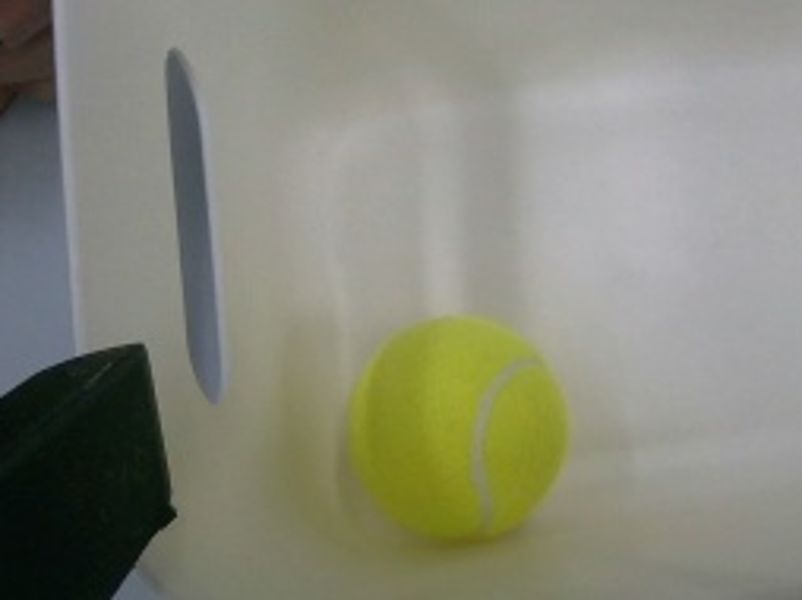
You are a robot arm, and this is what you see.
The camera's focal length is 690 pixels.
Teleop here, how wide is the tennis ball so I can set the jaws?
That'd be about 7.1 cm.
I want to know how far the tennis ball is from the camera.
21.3 cm from the camera.
